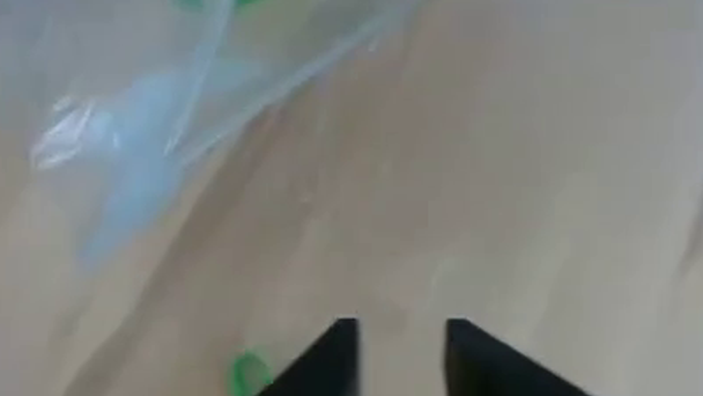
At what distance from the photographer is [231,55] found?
0.208 m

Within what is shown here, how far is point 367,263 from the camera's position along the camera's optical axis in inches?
7.77

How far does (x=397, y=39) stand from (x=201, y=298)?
0.397ft

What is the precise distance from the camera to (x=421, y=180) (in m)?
0.210

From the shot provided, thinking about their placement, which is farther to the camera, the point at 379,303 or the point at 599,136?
the point at 599,136

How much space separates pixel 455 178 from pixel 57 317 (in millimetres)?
143

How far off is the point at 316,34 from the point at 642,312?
16.0cm

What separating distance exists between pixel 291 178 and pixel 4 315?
101 millimetres

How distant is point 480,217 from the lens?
21.0 centimetres

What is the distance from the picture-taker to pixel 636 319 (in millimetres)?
211

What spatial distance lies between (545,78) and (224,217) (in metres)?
0.137

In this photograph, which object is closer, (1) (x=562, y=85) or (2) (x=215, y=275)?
(2) (x=215, y=275)

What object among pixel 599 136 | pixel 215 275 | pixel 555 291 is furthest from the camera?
pixel 599 136

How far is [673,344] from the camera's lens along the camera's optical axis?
212 mm

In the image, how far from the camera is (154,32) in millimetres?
205

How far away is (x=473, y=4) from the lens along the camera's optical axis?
0.770ft

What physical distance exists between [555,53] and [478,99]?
4.1 cm

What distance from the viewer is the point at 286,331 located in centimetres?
18.6

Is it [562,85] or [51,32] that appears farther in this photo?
[562,85]

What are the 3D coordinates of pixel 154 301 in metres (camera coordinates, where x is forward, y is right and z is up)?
(0.180, -0.064, -0.033)

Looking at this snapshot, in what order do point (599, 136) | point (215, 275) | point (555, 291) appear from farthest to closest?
point (599, 136) → point (555, 291) → point (215, 275)

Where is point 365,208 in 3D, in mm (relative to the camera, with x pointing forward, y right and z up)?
(202, 5, -4)

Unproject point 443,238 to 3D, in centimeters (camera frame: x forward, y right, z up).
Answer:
(20.5, 3.3, -1.5)
